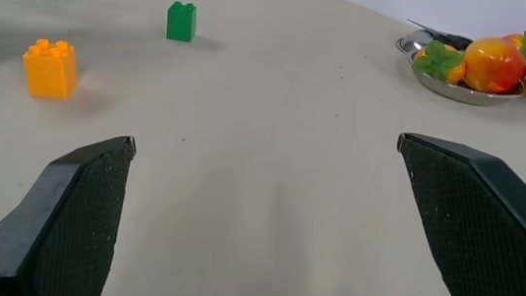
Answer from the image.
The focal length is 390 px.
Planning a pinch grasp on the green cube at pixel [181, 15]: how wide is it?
3.4 cm

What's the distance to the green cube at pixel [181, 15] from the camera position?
47.6 cm

